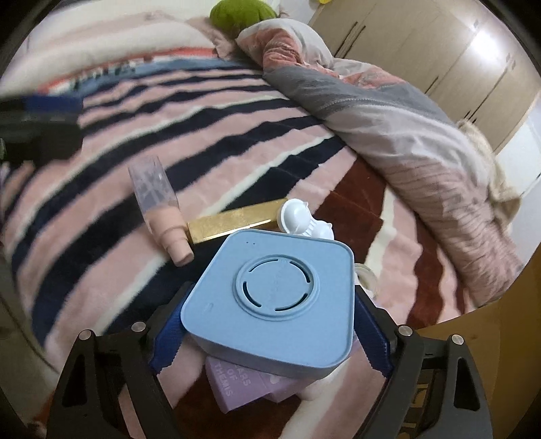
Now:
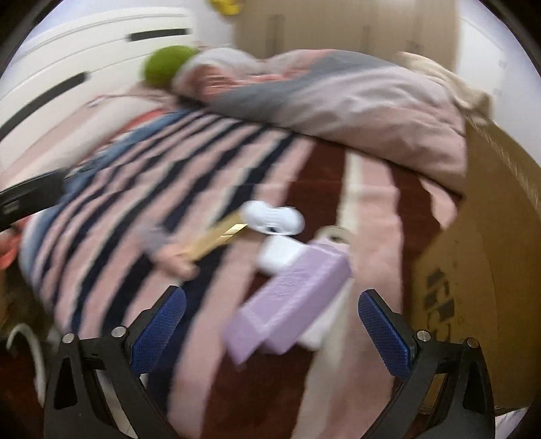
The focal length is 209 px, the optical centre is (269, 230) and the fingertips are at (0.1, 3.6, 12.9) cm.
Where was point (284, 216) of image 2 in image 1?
[319, 231]
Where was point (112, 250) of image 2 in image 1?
[94, 181]
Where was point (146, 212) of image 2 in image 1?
[153, 150]
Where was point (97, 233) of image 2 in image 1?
[86, 150]
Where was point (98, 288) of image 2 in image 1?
[56, 222]
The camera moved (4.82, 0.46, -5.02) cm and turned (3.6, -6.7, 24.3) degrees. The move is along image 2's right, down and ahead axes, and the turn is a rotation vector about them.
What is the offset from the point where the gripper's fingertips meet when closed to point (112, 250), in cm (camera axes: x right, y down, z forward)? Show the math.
Same point in image 1: (94, 181)
Lens distortion: too large to triangulate
Estimated depth: about 20.3 cm
Right of the camera: about -19.4 cm
Down from the camera: about 2.5 cm
From the fingertips = (right, down, depth) - fingertips = (-19.4, 2.5, 20.3) - (0.1, 3.6, 12.9) = (-19.5, -1.1, 7.4) cm
Between the fingers? no
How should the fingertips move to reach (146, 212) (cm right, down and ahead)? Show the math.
Same point in image 1: (153, 150)
Lens distortion: large, but it has little effect on this depth
Without the rotation = (153, 150) rotated by (-3.6, 6.7, -24.3) degrees = (166, 214)
Disparity in x = 166 - 146 = 20 px
Pixels from centre = 166 - 269 = -103 px
Depth = (focal length * move right - pixels from centre * move ahead) / disparity = (209 * 4.82 - (-103) * (-5.02)) / 20 = (1007.38 - 517.06) / 20 = 490.32 / 20 = 24.5 cm
Right of the camera: about -16.5 cm
Down from the camera: about -2.4 cm
From the fingertips = (right, down, depth) - fingertips = (-16.5, -2.4, 24.5) - (0.1, 3.6, 12.9) = (-16.6, -6.0, 11.6) cm
Between the fingers? no
